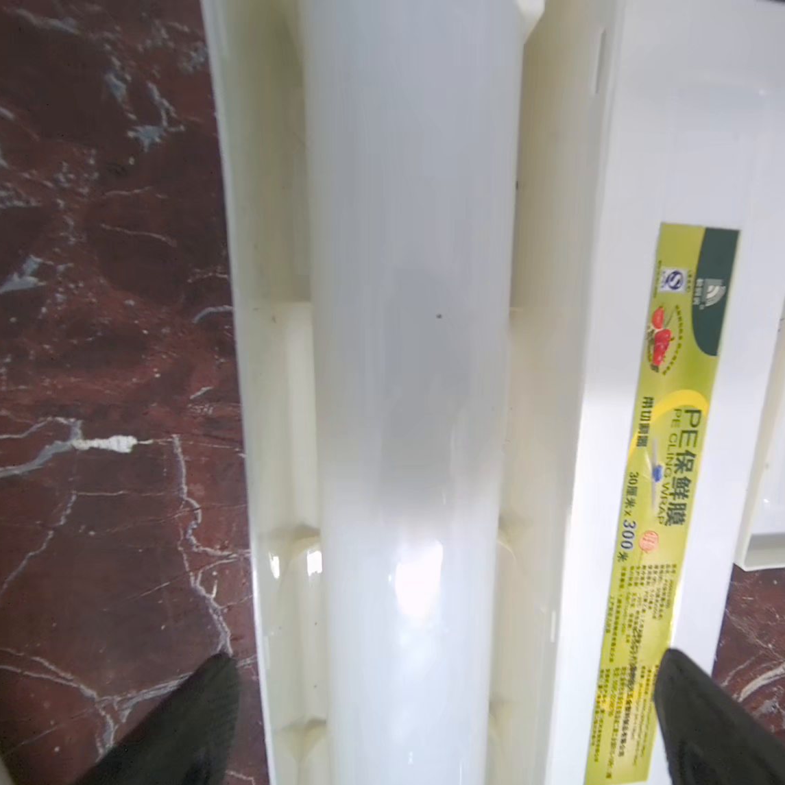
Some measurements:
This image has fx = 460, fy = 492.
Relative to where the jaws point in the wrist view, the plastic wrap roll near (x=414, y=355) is two inches up.
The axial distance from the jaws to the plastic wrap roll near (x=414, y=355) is two inches.
